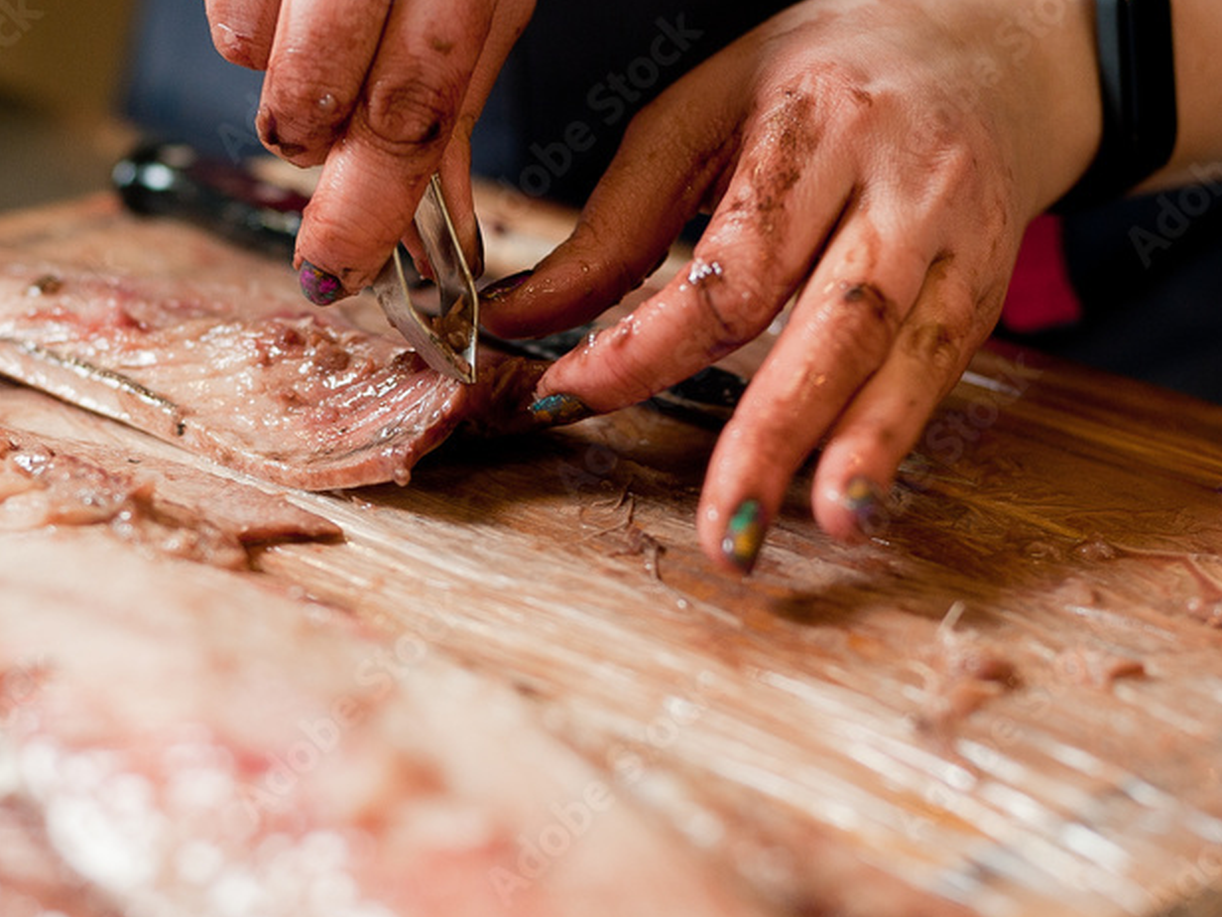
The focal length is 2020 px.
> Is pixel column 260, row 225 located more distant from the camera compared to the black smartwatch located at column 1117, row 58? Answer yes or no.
Yes.
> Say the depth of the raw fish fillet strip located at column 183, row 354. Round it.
The raw fish fillet strip located at column 183, row 354 sits about 52cm away.
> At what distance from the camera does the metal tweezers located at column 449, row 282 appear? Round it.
Close to 48cm.
